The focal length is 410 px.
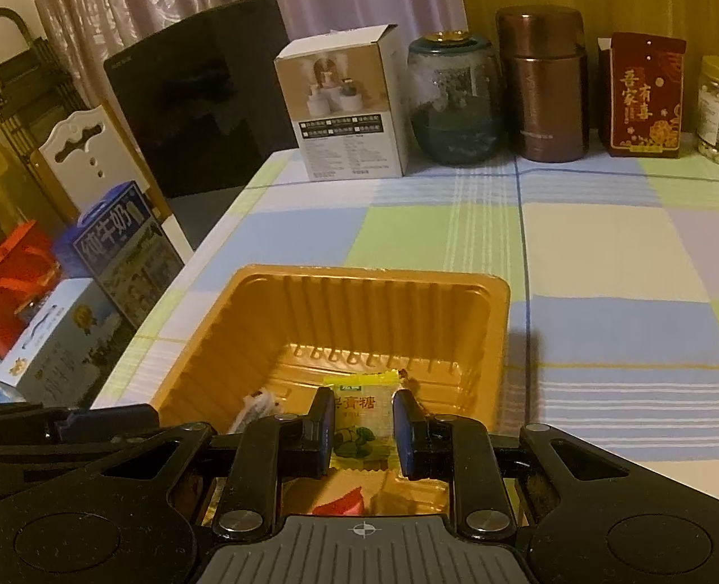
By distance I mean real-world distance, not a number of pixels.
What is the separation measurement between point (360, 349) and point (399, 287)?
0.221 ft

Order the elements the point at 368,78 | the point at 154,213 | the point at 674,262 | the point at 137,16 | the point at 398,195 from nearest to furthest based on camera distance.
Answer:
1. the point at 674,262
2. the point at 368,78
3. the point at 398,195
4. the point at 154,213
5. the point at 137,16

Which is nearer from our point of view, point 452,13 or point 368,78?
point 368,78

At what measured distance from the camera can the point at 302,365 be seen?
13.22 inches

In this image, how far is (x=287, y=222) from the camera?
0.507m

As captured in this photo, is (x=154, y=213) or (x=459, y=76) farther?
(x=154, y=213)

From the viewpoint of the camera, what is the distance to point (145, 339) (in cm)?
40.7

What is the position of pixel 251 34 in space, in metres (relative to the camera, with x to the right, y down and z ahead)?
(-0.215, -0.511, 0.707)

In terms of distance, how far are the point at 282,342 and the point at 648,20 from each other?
2.038 ft

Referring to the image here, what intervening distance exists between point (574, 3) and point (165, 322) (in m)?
0.645

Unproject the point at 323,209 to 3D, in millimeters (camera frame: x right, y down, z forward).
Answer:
(-44, -100, 510)

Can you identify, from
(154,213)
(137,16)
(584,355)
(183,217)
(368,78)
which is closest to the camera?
(584,355)

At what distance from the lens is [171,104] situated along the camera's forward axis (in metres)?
0.735

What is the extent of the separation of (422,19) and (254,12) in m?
0.684

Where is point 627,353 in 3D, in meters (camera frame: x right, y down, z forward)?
(0.200, 0.045, 0.267)

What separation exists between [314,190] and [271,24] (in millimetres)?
520

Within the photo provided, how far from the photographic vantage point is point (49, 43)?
142.6cm

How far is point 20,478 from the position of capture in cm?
8.4

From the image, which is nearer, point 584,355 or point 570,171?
point 584,355

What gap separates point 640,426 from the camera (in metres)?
0.224

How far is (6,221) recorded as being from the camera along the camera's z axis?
4.292 ft

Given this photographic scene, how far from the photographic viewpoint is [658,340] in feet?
0.868

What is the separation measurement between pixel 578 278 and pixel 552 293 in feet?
0.105
